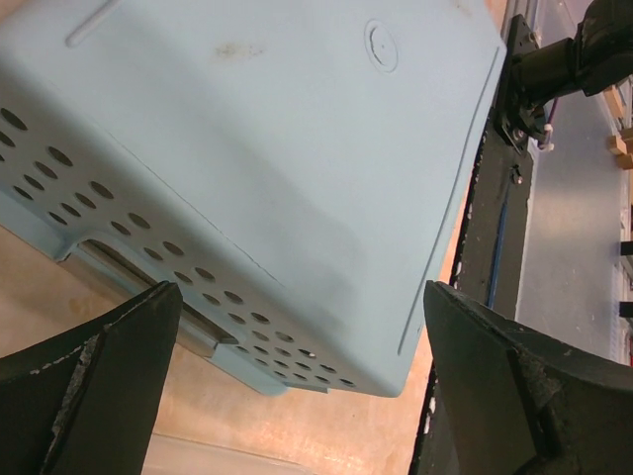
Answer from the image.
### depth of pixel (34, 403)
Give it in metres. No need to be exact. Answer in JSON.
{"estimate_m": 0.07}

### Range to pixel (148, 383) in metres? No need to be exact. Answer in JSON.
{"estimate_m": 0.12}

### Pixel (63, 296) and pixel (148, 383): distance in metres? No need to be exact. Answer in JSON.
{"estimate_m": 0.08}

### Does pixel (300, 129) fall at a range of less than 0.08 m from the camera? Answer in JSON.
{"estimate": false}

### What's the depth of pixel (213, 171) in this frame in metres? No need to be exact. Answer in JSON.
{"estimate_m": 0.13}

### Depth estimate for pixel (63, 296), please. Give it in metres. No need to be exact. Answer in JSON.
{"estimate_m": 0.17}

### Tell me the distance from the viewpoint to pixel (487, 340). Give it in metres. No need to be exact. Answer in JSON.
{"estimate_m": 0.10}

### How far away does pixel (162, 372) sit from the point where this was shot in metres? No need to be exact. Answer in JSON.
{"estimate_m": 0.13}

